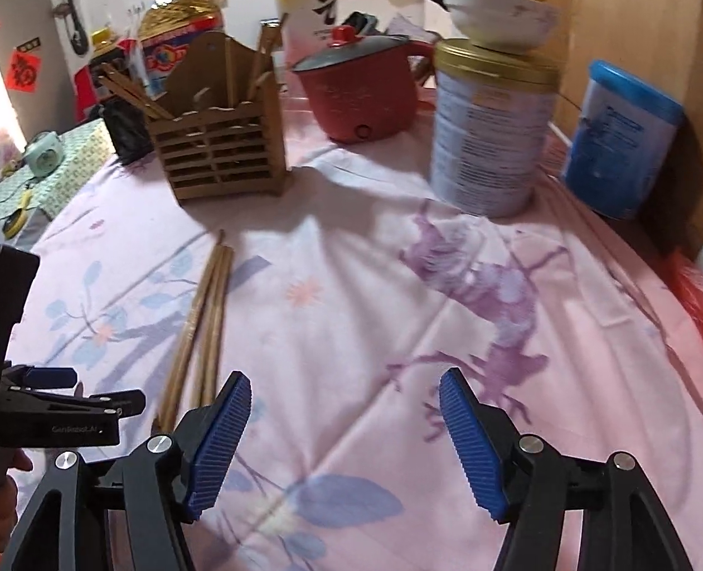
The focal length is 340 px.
The depth of the far-edge wooden holder at pixel <217, 154> is 14 inches.
A straight line from the far-edge wooden holder at pixel <217, 154> to the spot at pixel <103, 454> would be 13 inches long.
Looking through the camera, the spot at pixel <103, 454> is about 7 inches away.
